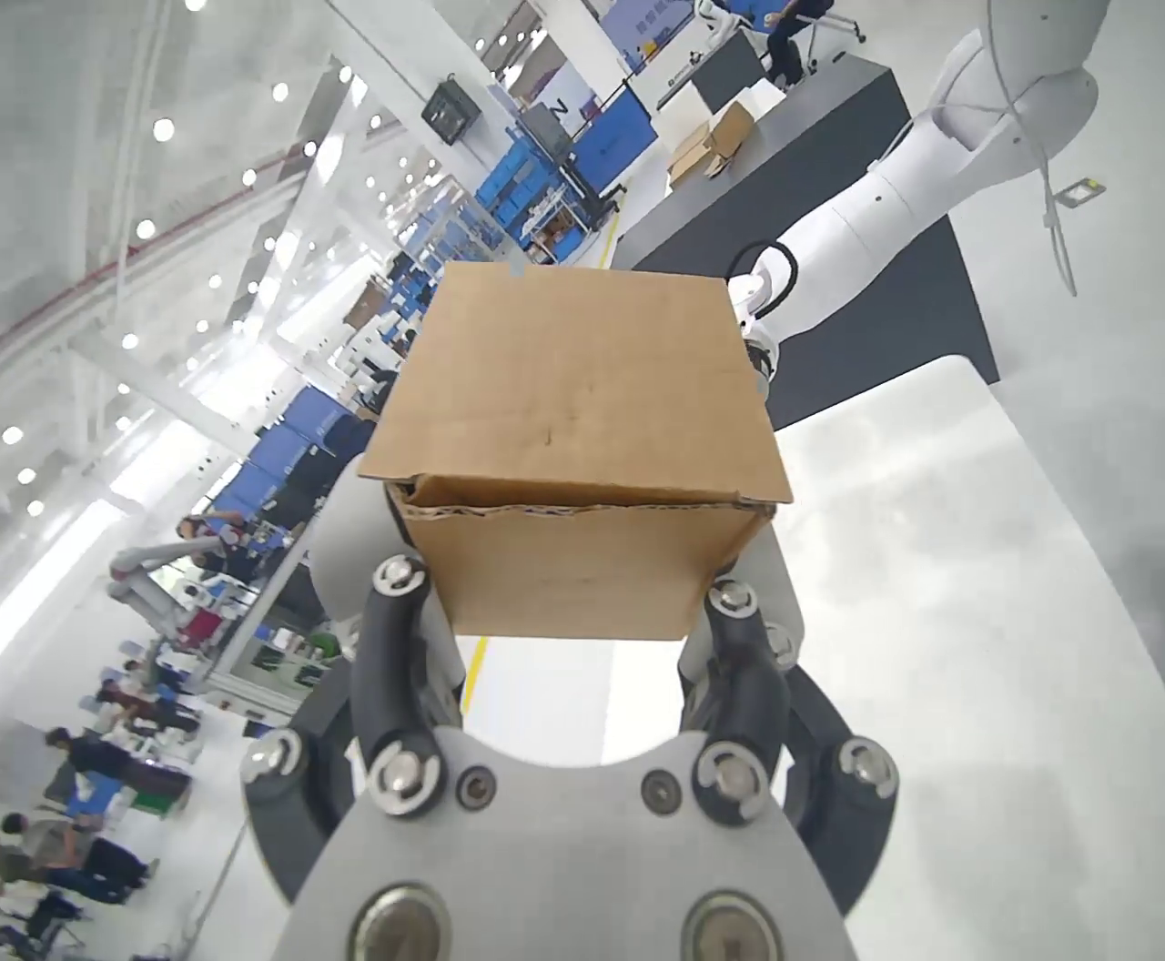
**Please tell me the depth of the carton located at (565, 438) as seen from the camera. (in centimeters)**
Somewhere near 8.5 cm.

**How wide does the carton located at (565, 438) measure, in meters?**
Best guess: 0.080 m.

